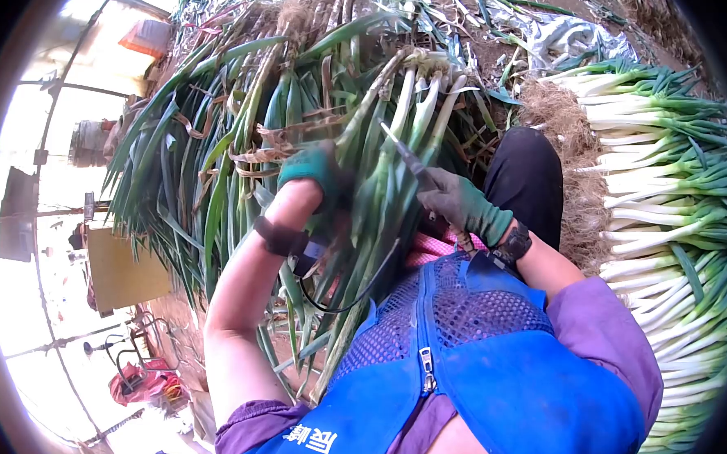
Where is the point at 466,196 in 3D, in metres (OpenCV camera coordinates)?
(0.149, -0.046, 0.343)

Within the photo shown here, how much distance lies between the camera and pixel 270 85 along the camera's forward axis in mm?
461

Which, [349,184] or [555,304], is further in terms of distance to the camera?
[349,184]

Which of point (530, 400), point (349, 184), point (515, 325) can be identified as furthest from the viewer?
point (349, 184)

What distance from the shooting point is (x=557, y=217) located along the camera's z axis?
373mm

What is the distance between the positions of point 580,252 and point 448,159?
1.595 ft

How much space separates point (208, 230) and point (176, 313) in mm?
1985

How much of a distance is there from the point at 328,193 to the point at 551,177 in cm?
41.6

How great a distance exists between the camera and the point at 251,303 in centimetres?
28.0

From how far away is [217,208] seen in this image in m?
0.476

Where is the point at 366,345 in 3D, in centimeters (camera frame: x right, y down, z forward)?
(0.2, 12.8, 25.2)

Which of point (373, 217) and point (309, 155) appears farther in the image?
point (373, 217)

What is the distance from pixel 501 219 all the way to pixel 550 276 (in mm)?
115

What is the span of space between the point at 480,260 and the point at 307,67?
55.6 cm

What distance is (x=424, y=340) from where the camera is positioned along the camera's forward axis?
0.211m

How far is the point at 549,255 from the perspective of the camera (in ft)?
0.959

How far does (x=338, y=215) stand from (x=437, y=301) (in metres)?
0.273

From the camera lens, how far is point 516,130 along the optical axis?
0.382 meters

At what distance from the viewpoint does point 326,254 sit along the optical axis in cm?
44.4

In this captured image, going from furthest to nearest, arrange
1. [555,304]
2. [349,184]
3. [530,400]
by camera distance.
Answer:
[349,184], [555,304], [530,400]

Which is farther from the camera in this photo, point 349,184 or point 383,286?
point 349,184

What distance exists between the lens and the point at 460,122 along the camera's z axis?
77.0 cm

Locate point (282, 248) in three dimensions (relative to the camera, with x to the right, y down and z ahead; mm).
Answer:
(-101, 26, 303)
